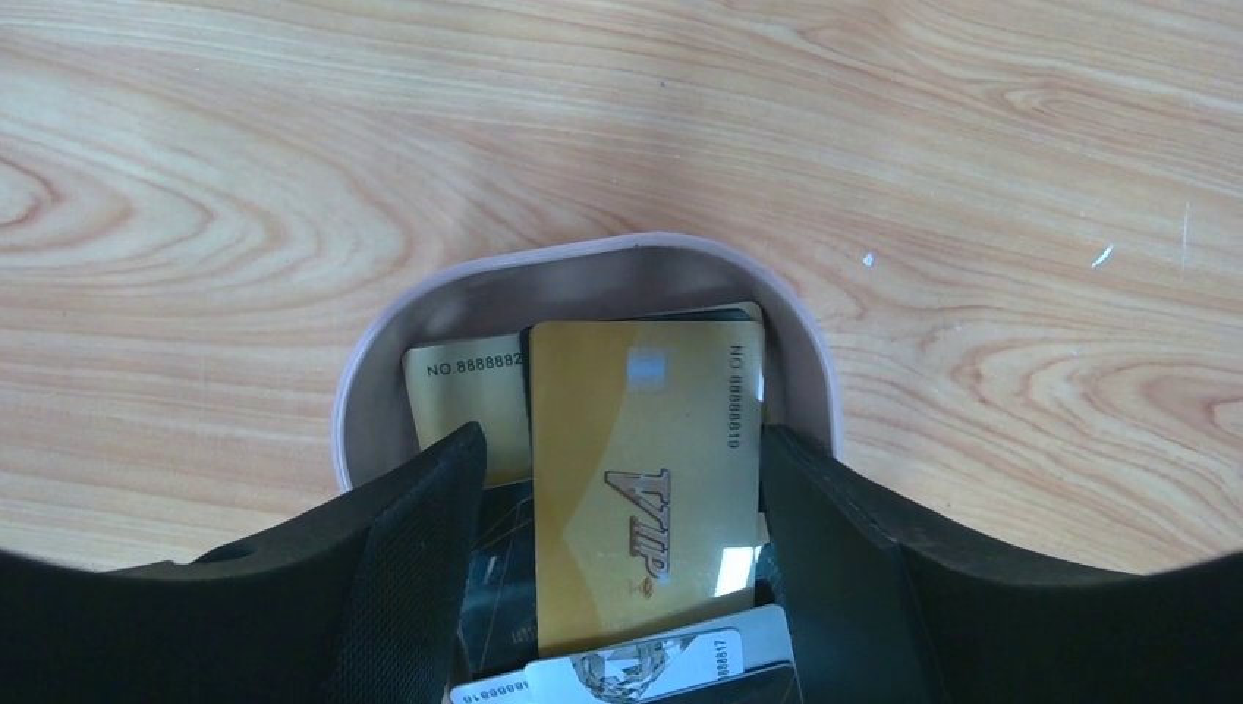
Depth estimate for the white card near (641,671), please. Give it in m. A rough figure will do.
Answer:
0.15m
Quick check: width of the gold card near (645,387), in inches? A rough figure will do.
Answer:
2in
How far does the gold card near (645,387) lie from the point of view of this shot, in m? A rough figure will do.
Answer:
0.14m
